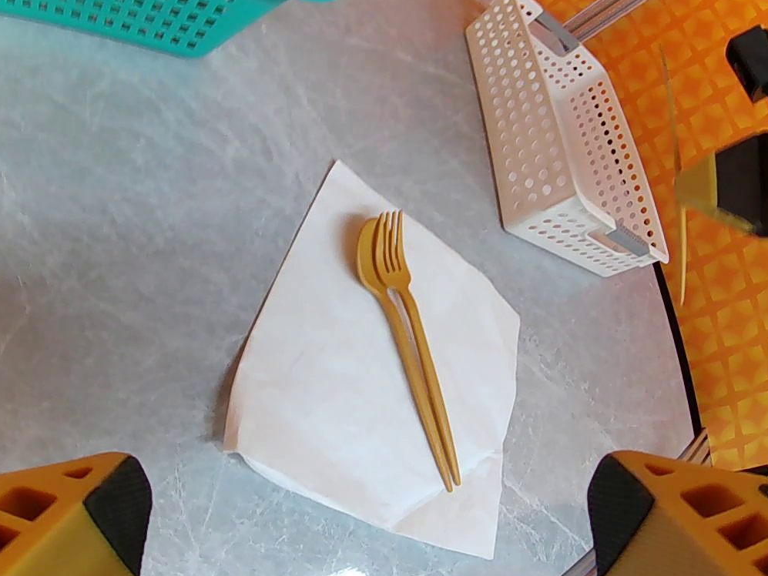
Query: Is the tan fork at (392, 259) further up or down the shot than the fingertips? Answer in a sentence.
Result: The tan fork at (392, 259) is further up in the shot.
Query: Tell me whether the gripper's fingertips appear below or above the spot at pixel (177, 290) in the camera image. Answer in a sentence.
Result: In the camera image, the gripper's fingertips are below the spot at pixel (177, 290).
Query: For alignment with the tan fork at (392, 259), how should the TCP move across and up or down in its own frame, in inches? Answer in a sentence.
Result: To line the gripper up with the tan fork at (392, 259) in its own frame, it should move 1.4 inches to the right and 3.1 inches down.
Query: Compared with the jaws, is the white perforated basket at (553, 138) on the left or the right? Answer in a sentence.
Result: That's right.
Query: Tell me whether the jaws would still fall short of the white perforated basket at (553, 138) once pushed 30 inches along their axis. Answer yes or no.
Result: No
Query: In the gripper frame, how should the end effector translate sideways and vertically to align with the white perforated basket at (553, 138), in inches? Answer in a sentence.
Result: The gripper should go 7.3 inches to the right and 1.5 inches down.
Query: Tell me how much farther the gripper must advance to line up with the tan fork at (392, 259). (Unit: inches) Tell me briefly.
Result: 8.1 inches from the fingertips.
